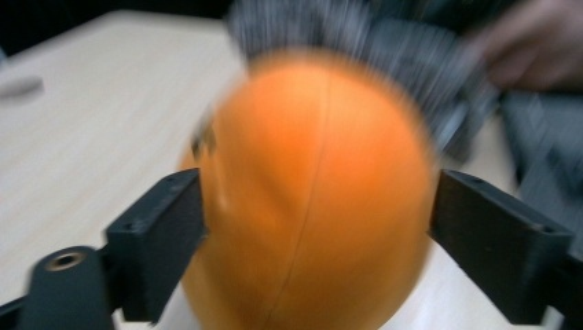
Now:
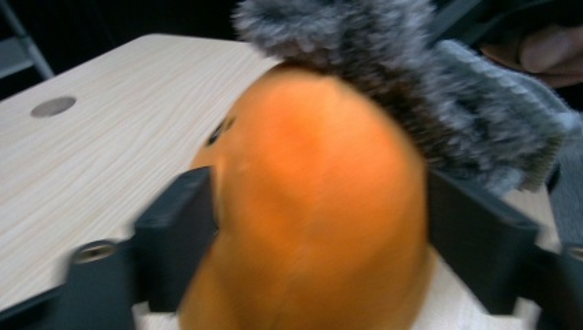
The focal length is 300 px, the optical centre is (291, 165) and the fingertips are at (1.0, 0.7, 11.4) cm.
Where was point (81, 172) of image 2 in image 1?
[57, 157]
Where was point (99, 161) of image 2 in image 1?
[75, 146]
